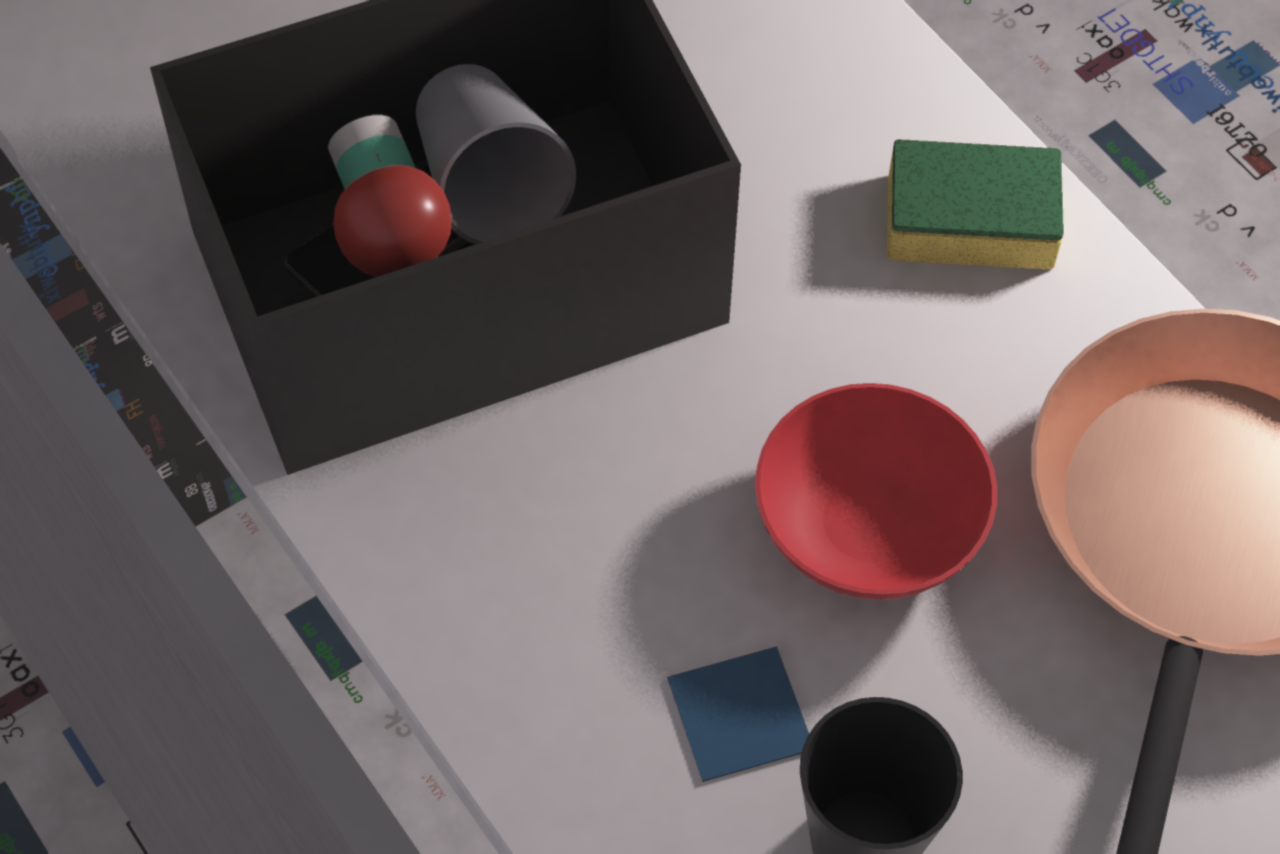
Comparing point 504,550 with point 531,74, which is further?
point 531,74

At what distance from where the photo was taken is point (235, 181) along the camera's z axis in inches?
61.07

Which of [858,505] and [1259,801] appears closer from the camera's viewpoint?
[1259,801]

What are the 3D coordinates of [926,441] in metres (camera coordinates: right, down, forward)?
(0.177, 0.009, 1.483)

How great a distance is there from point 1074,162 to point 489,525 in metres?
1.42

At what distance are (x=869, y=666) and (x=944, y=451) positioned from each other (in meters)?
0.15

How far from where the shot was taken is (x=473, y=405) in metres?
1.51

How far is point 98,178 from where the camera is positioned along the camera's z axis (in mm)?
1605

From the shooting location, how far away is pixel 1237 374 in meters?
1.52

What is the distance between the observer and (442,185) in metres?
1.43

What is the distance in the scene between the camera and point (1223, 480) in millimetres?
1490

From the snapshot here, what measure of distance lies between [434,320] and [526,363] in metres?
0.10

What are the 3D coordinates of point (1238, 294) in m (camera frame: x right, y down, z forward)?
(0.657, -0.145, 2.631)

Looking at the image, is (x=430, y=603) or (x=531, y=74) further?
(x=531, y=74)

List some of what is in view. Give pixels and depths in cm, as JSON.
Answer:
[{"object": "tile", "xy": [739, 713], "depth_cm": 140.8}]

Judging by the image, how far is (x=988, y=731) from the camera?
140.7cm

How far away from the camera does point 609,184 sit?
1603 millimetres

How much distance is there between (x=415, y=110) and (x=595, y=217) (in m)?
0.23
